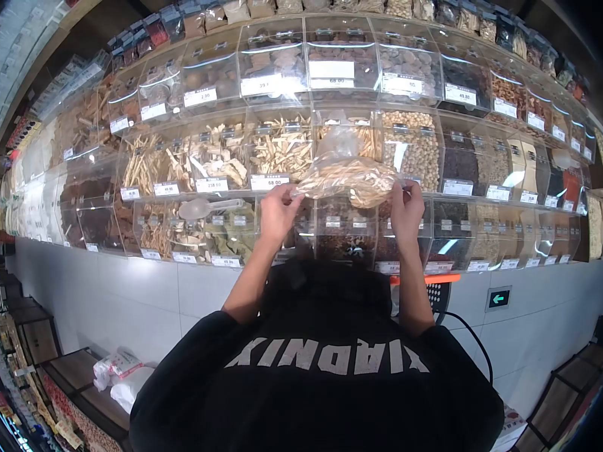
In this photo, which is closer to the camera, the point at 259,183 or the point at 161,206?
the point at 259,183

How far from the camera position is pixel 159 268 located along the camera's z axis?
5.034ft

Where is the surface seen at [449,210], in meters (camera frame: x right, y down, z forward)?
(0.478, -0.051, 0.641)

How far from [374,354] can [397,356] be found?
0.029m

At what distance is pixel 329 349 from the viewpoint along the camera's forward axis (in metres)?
0.262

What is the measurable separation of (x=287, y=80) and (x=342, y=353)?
0.567m

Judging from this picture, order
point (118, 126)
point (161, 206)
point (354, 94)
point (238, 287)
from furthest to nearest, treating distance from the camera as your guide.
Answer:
point (161, 206) > point (118, 126) > point (354, 94) > point (238, 287)

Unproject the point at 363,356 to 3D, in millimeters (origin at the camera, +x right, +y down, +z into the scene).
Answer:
(78, 157, 244)

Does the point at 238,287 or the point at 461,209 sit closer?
the point at 238,287

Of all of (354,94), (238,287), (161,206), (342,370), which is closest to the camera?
(342,370)

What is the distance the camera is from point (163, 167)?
67.7 cm

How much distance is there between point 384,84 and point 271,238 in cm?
44.3

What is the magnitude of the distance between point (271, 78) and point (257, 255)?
1.363ft

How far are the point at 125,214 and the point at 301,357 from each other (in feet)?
3.364

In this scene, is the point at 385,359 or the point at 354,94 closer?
the point at 385,359

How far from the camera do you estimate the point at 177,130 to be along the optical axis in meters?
0.702

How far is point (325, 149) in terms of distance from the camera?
1.942ft

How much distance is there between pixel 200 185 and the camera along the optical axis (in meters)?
0.603

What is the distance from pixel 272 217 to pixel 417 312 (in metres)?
0.349

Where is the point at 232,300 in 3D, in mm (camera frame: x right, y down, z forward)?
(-132, 145, 420)

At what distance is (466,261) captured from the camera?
0.605 metres

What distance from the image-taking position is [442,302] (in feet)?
2.676

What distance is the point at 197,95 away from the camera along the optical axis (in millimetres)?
501
